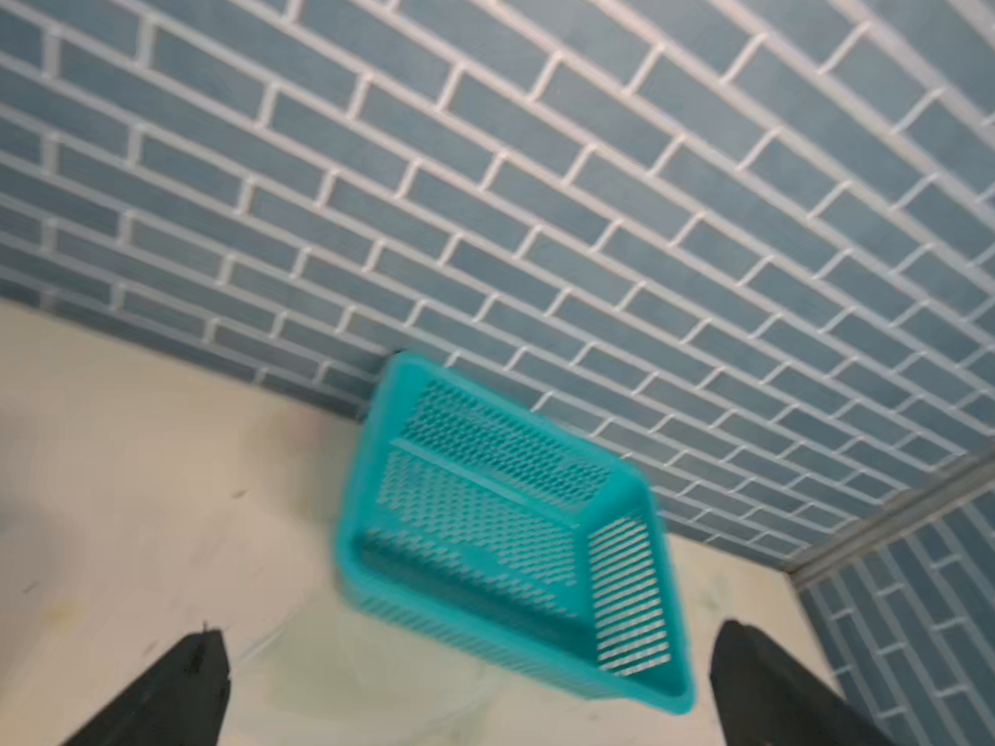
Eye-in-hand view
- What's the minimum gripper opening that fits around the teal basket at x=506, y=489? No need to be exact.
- roughly 250 mm
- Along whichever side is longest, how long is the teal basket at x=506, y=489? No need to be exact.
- roughly 366 mm
